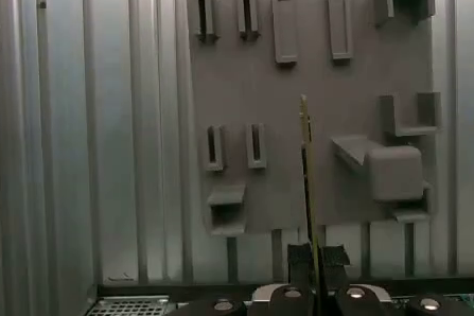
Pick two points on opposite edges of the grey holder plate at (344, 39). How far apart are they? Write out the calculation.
Real span ≈ 19.9 cm
Opposite edges: (195, 109), (436, 95)
Span in pixels = √((436 - 195)² + (109 - 95)²) = 241 px
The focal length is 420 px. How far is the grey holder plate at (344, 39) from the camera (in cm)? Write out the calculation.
Depth = focal length · real span / span in pixels = 420 · 19.9 / 241 = 34.7 cm
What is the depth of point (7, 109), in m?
0.359
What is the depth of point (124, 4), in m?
0.361
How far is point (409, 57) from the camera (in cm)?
36.5
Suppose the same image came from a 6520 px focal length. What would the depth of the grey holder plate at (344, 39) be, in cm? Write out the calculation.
Depth = focal length · real span / span in pixels = 6520 · 19.9 / 241 = 538.4 cm
